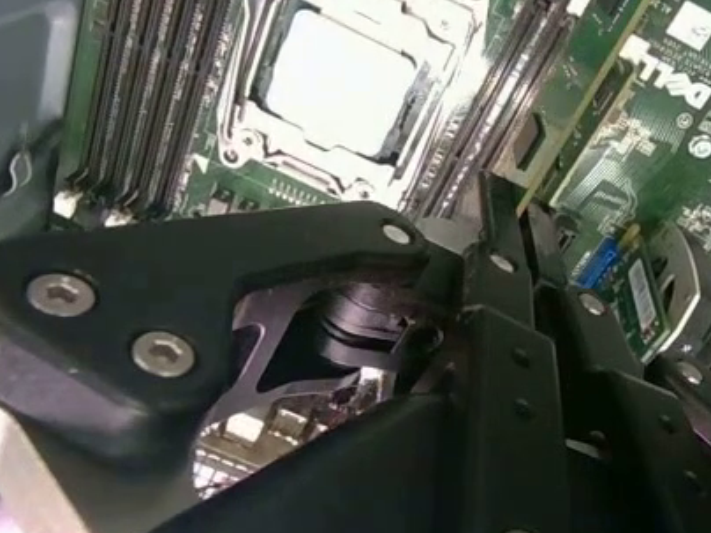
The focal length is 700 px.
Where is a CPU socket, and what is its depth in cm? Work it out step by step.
Pixel: (342, 101)
Edges: (241, 19), (462, 84)
Apparent size = √((462 − 241)² + (84 − 19)²) = 230 px
Actual size ≈ 7.6 cm
Depth = focal length × actual size / apparent size = 700 × 7.6 / 230 = 23.1 cm
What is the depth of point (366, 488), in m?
0.072
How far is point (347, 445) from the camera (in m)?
0.075
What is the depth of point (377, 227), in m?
0.119
